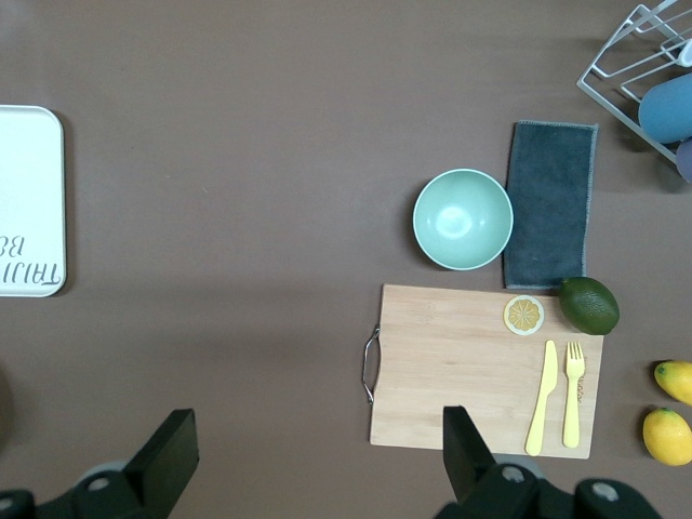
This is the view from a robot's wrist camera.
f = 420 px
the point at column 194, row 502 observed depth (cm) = 61.7
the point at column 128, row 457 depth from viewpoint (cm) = 61.1
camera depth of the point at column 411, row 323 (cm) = 59.5
